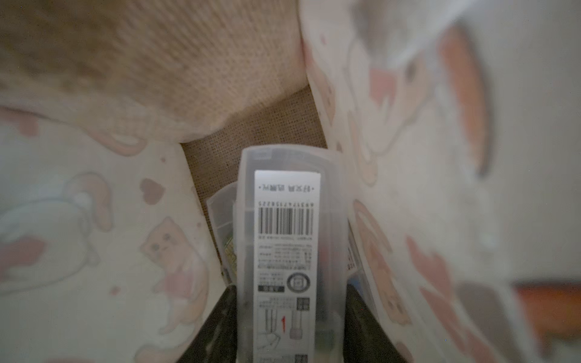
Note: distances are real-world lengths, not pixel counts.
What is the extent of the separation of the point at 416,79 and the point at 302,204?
0.042 m

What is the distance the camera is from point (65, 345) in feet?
0.248

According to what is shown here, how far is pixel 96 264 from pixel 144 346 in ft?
0.138

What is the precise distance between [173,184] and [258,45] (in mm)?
110

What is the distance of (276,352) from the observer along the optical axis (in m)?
0.068

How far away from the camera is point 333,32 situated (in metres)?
0.059

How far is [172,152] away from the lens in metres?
0.146

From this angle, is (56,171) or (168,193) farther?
(168,193)

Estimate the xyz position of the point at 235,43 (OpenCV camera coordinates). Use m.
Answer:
(-0.016, -0.038, 0.060)

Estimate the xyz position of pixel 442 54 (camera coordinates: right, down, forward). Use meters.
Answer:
(0.026, -0.020, 0.035)

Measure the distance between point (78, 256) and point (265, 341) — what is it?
8.7cm

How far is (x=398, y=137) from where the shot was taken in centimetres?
4.7

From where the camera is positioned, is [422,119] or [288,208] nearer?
[422,119]

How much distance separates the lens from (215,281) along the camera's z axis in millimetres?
141

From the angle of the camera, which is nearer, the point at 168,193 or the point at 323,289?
the point at 323,289

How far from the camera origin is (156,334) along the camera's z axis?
10.1 centimetres

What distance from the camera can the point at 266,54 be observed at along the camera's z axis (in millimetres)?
75
